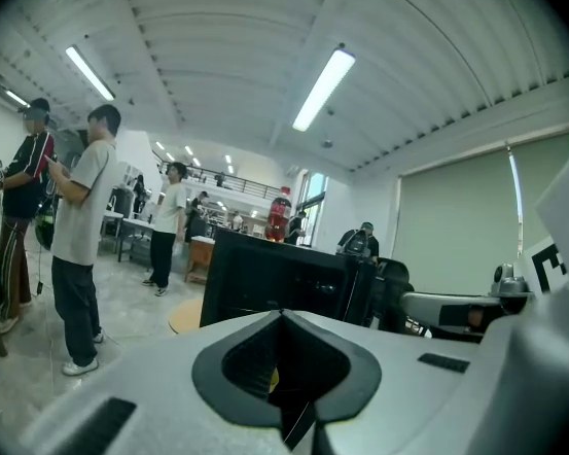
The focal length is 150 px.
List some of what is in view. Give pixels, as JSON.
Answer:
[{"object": "black fridge", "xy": [282, 280]}]

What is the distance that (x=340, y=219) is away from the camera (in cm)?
336.2

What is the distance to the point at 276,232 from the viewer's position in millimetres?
415

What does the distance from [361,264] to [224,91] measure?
8.324 ft

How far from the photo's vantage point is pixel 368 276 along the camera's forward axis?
36.5 centimetres

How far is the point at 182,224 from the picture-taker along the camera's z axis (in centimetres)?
165.9

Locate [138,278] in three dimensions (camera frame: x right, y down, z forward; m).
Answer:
(-1.964, 0.679, 1.541)

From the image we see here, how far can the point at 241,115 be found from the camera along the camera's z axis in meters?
2.146

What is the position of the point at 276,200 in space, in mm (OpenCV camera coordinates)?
(-22, -75, 420)

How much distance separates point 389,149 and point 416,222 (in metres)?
1.249

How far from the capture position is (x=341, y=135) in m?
2.222

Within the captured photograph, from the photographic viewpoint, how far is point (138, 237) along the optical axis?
212.1cm

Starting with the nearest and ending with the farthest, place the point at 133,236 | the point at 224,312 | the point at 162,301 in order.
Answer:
the point at 224,312
the point at 162,301
the point at 133,236

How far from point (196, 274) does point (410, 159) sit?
12.265 ft

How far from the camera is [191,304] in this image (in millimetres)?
871

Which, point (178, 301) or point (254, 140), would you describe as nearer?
point (178, 301)

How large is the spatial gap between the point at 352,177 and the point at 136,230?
4.372 m

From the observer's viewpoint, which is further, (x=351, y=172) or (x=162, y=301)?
(x=351, y=172)
